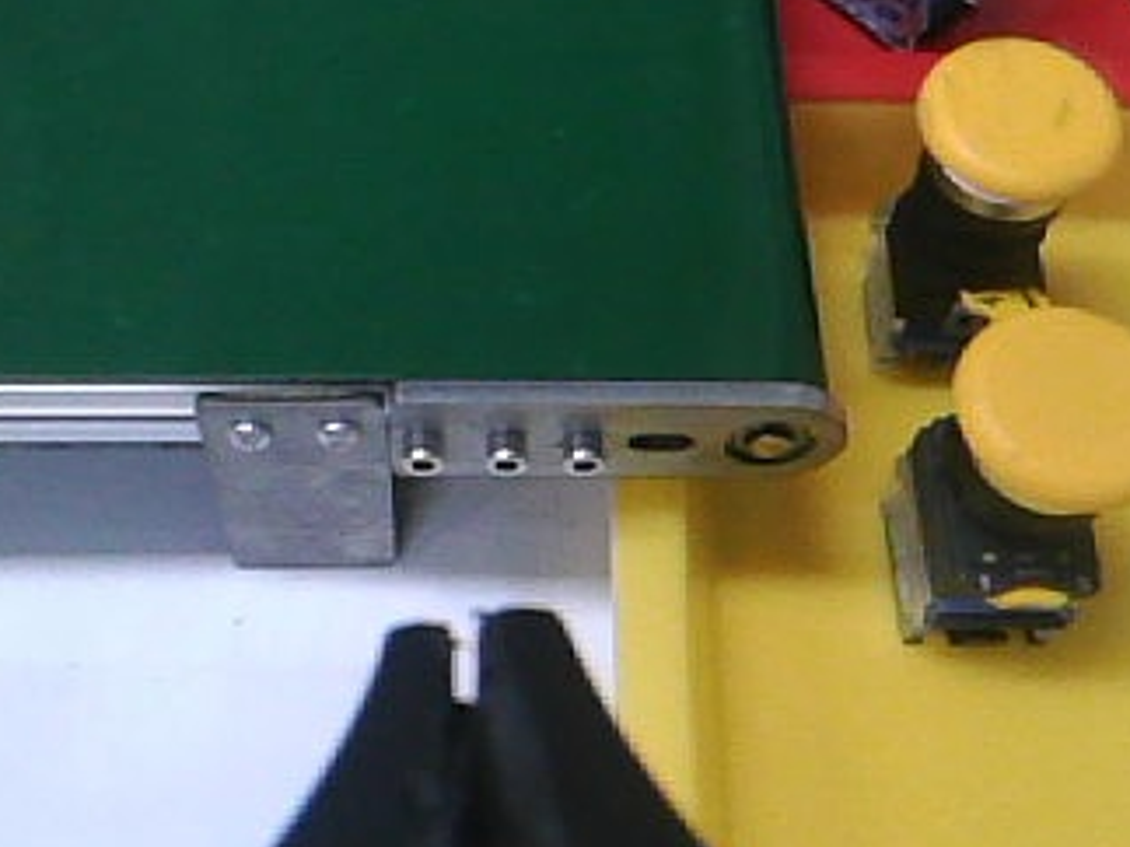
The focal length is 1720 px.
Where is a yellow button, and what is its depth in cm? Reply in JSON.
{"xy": [1075, 425], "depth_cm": 28.6}
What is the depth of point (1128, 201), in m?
0.400
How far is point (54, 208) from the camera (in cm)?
31.6
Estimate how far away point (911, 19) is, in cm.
41.7
